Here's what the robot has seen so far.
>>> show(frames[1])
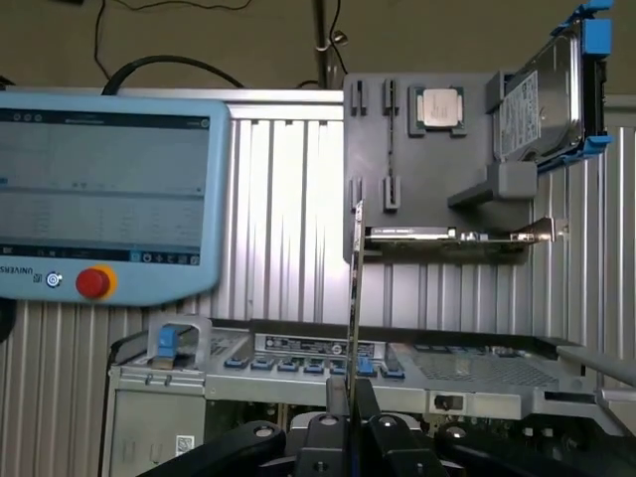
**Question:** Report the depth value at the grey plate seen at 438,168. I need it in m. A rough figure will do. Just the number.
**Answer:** 0.44

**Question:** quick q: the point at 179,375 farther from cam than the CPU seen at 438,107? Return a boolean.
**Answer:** False

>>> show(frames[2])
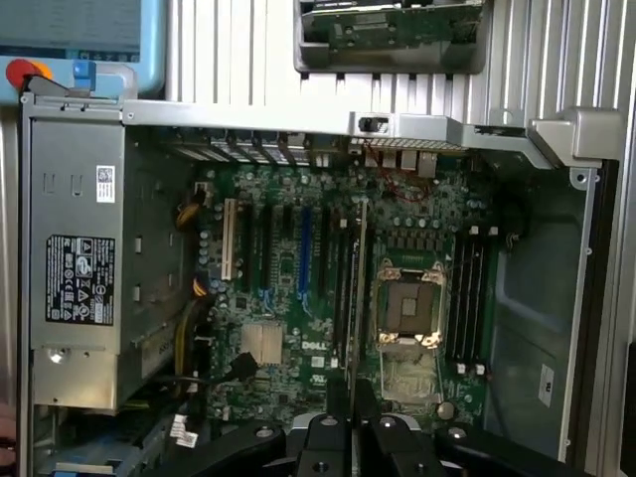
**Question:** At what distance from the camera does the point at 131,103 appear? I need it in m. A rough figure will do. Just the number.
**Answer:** 0.27

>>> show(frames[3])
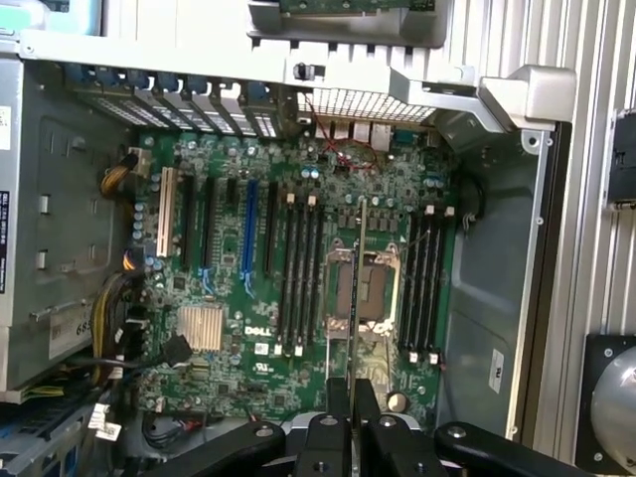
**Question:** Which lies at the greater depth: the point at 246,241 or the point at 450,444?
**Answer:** point at 246,241

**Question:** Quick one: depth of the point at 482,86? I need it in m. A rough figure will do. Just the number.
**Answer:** 0.25

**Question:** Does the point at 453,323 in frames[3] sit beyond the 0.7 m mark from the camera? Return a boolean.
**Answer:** False

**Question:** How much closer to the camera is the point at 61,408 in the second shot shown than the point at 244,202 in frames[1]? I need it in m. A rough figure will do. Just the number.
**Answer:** 0.13

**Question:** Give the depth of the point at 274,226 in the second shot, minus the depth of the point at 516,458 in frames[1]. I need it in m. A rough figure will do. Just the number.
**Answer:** 0.33

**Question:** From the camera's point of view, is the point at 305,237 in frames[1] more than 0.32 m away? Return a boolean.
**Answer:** True

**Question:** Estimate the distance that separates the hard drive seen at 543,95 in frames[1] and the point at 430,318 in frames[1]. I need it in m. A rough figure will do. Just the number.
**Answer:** 0.25

